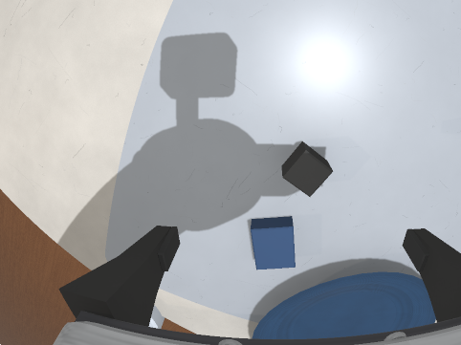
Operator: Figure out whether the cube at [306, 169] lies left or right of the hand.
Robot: Right
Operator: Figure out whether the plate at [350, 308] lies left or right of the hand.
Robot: Right
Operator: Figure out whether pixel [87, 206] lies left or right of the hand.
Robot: Left
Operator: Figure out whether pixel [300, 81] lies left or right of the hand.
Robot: Right
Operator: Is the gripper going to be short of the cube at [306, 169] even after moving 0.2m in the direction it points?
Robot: No
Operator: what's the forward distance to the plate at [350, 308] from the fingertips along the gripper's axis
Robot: Approx. 4.1in
